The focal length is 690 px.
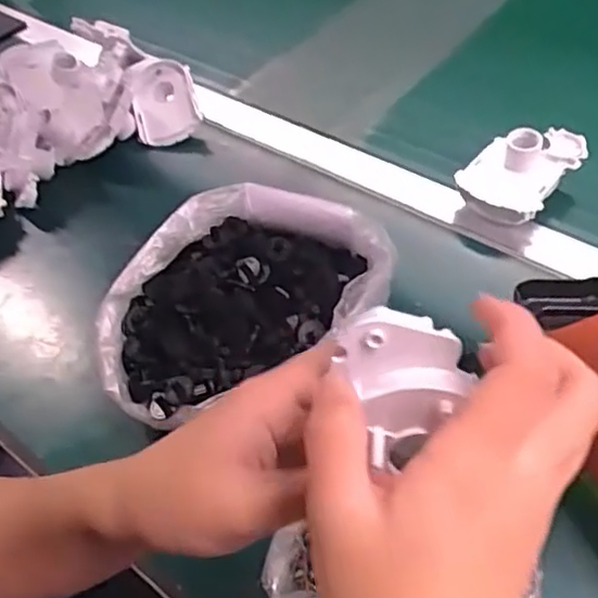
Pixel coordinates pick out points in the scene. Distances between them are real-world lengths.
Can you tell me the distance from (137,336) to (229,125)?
291 millimetres

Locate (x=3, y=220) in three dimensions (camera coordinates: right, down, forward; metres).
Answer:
(-0.254, -0.067, 0.595)

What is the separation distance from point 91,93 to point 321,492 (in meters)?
0.55

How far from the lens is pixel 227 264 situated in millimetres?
478

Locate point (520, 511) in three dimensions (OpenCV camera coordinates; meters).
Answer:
(0.065, 0.063, 0.205)

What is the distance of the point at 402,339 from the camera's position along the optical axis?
240 mm

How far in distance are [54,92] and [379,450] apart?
58.4 centimetres

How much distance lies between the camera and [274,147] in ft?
2.16

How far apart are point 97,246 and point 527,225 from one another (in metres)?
0.36

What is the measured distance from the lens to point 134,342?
1.534 ft

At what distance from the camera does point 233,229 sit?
49.3 cm

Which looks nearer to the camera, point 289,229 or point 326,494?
point 326,494

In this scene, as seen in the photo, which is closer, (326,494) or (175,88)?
(326,494)

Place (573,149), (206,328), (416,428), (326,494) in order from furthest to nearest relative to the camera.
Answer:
(573,149)
(206,328)
(416,428)
(326,494)

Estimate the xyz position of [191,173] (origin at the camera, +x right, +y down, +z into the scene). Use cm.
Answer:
(-10.4, -12.2, 67.2)

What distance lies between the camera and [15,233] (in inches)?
24.02

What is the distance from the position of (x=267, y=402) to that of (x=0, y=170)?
0.47m

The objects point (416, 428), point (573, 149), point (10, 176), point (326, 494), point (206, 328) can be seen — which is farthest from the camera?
point (10, 176)

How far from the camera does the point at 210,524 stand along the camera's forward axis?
0.25 m

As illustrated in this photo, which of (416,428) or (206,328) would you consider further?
(206,328)

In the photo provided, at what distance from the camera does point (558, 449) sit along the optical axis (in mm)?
214

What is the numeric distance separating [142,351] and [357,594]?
29.1 cm

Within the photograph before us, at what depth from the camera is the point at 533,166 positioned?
559 mm
